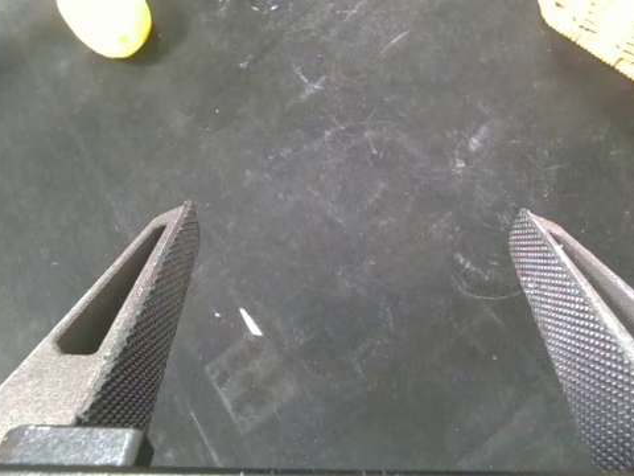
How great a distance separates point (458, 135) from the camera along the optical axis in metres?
0.266

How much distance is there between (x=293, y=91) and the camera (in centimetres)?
31.0

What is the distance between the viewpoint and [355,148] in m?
0.284

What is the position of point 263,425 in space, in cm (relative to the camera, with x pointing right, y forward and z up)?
(-3.2, 25.5, -11.2)

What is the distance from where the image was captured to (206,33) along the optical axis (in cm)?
35.0

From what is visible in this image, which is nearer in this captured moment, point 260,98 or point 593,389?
point 593,389

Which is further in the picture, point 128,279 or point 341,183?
point 341,183

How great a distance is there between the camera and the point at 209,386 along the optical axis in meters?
0.271

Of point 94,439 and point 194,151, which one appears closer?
point 94,439

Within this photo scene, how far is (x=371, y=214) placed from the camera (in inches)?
10.59

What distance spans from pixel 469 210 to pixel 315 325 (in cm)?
11.5

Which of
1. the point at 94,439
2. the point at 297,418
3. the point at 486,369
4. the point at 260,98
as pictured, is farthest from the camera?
the point at 260,98

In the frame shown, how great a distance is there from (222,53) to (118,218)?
0.152 m

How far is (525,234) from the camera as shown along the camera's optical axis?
0.396 ft

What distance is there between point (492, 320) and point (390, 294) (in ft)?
0.189

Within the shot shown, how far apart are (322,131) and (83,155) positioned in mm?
206

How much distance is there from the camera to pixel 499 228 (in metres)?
0.244

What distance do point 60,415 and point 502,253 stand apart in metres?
0.225

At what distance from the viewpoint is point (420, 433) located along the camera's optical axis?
22.9cm

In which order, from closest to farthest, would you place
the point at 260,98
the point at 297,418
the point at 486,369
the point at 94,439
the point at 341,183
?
the point at 94,439, the point at 486,369, the point at 297,418, the point at 341,183, the point at 260,98

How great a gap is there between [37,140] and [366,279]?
31.9cm

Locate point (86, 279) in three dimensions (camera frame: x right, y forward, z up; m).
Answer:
(-0.173, 0.323, -0.031)

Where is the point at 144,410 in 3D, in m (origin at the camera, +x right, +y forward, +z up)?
(-0.039, 0.096, -0.039)
